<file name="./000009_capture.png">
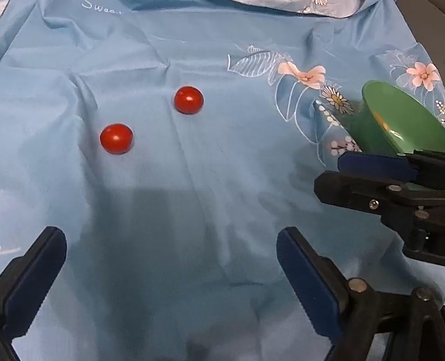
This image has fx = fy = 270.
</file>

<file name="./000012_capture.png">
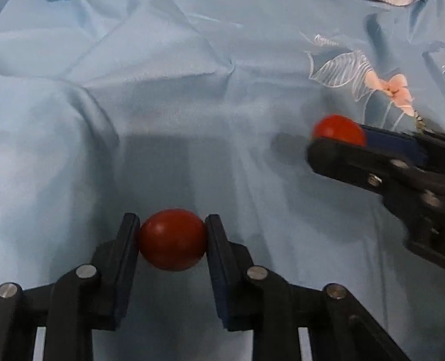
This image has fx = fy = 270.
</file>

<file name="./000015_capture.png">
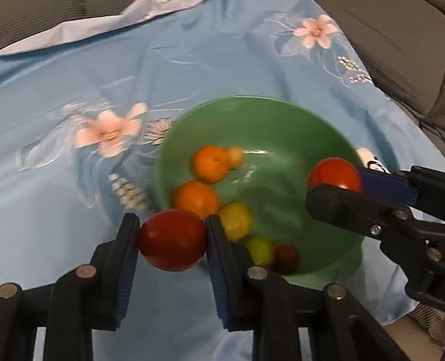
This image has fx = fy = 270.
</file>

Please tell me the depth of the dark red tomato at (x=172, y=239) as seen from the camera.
4.0 inches.

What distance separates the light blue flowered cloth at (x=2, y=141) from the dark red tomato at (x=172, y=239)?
13.3 inches.

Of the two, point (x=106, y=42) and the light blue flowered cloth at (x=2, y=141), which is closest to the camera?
The light blue flowered cloth at (x=2, y=141).

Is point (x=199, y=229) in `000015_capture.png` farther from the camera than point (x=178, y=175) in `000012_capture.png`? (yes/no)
No.

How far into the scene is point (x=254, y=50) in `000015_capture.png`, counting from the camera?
21.6 inches.

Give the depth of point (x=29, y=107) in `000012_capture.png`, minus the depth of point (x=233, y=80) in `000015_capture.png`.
-12.7 inches.

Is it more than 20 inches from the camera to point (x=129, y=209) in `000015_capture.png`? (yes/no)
No.

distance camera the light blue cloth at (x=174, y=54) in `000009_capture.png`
12.2 inches.

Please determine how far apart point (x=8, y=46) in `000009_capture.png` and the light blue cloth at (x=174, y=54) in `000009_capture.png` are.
10.5 inches.

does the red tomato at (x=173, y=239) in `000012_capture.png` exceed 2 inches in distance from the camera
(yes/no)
Yes.

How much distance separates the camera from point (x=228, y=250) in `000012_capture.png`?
3.7 inches.

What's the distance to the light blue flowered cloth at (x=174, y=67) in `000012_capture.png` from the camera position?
6.6 inches.

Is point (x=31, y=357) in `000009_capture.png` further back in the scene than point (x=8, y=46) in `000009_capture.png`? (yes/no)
No.

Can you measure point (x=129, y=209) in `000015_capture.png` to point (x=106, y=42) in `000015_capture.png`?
16.6 inches.

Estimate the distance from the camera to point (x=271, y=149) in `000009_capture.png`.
11.2 inches.

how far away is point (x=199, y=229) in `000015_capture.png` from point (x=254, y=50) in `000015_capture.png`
21.5 inches.

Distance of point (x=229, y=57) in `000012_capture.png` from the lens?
7.4 inches.

